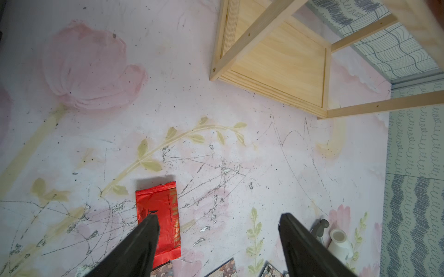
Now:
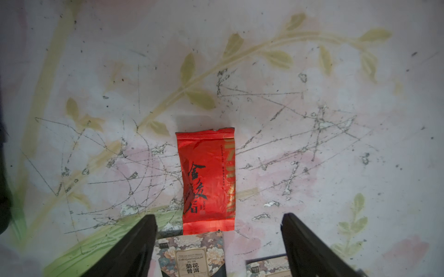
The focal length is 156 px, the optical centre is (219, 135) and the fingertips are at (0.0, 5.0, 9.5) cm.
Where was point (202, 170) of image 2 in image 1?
[156, 213]
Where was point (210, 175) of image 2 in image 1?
[161, 216]
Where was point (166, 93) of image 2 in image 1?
[126, 164]
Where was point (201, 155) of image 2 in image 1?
[154, 203]
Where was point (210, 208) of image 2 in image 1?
[162, 242]
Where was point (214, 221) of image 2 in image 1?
[166, 253]
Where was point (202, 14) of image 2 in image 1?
[152, 118]
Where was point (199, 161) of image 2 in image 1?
[153, 207]
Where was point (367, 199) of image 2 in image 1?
[257, 210]
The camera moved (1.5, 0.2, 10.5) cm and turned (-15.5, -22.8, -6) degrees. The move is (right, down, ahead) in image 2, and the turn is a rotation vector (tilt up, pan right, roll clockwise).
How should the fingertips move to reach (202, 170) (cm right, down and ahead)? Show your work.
In image 1: (156, 213)
Lens distortion: small
Without the rotation = (156, 213) rotated by (15.5, 22.8, 6) degrees = (219, 159)
Parallax in x = 219 - 202 = 17 px
Pixels from centre = 219 - 219 = 0 px
Depth = (focal length · move right - pixels from centre · move ahead) / parallax = (156 · 1.5 - 0 · 10.5) / 17 = (234 - 0) / 17 = 234 / 17 = 13.8 cm
Right of the camera ≈ -1.4 cm
Down from the camera ≈ 2.9 cm
Offset = (right, down, depth) - fingertips = (-1.4, 2.9, 13.8) - (0.0, 5.0, 9.5) = (-1.4, -2.1, 4.3) cm
If I closed now, would that point be between the fingertips? no
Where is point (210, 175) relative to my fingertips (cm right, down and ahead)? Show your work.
In image 1: (161, 216)
Lens distortion: small
Without the rotation = (161, 216) rotated by (15.5, 22.8, 6) degrees = (223, 162)
Parallax in x = 223 - 210 = 13 px
Pixels from centre = 223 - 219 = 4 px
Depth = (focal length · move right - pixels from centre · move ahead) / parallax = (156 · 1.5 - 4 · 10.5) / 13 = (234 - 42) / 13 = 192 / 13 = 14.8 cm
Right of the camera ≈ -0.8 cm
Down from the camera ≈ 3.6 cm
Offset = (right, down, depth) - fingertips = (-0.8, 3.6, 14.8) - (0.0, 5.0, 9.5) = (-0.8, -1.4, 5.3) cm
If I closed now, would that point be between the fingertips? no
